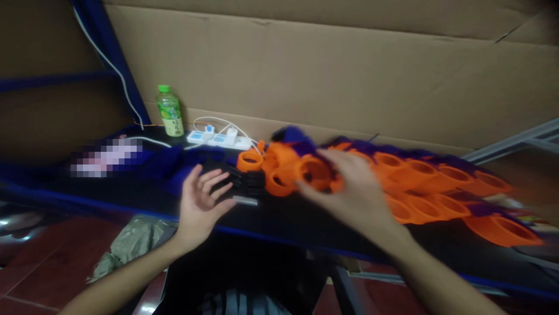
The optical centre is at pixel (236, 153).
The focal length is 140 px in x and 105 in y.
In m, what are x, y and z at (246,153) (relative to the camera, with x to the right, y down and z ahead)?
(0.029, -0.002, 0.421)

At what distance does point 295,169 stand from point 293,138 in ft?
0.22

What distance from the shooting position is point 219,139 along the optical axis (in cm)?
48.7

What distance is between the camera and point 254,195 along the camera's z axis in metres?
0.35

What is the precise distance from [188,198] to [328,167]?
0.23 metres

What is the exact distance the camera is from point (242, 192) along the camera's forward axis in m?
0.35

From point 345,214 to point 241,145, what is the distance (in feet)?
1.20

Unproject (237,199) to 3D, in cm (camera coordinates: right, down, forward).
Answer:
(0.2, 14.3, 33.8)

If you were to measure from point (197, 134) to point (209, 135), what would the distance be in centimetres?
4.8

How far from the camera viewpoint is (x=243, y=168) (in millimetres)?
408

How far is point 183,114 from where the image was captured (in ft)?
1.60

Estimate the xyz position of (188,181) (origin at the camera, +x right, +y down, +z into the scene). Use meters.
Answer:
(-0.084, 0.062, 0.243)

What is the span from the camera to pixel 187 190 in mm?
234

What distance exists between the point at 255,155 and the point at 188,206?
0.26m

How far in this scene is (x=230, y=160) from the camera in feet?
1.47

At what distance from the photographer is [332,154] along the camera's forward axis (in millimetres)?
209

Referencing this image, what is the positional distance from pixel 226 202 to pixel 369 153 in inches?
19.45

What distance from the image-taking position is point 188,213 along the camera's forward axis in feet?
0.70
